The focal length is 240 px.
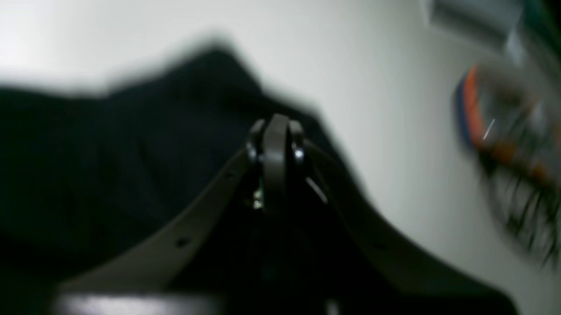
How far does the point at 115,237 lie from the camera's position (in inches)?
6.34

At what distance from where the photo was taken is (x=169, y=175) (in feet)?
0.61

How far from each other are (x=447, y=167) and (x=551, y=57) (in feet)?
1.58

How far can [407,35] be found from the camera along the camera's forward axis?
14.15 inches

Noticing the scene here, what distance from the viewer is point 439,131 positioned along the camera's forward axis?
0.970 feet

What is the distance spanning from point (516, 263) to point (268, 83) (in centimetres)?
32.3

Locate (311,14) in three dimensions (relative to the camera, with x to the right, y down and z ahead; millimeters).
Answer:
(40, -188, 314)

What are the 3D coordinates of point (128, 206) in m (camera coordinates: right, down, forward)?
(-0.109, 0.035, 0.171)

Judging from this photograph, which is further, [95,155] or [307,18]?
[307,18]

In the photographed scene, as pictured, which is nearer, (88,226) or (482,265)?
(88,226)

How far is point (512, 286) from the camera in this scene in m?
0.23

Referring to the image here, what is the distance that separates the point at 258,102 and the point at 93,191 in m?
0.15

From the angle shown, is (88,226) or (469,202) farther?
(469,202)

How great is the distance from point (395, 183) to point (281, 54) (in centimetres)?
18.6

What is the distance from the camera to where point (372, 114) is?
0.28 metres

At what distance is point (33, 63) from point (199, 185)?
0.17 m

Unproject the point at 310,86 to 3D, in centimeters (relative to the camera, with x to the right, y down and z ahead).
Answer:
(3.2, -7.8, 26.4)

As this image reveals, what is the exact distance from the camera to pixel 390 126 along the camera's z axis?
27.5 cm

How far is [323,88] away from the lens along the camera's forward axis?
10.60 inches

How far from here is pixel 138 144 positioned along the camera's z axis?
18.9 centimetres

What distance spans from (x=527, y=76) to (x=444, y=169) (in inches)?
13.14
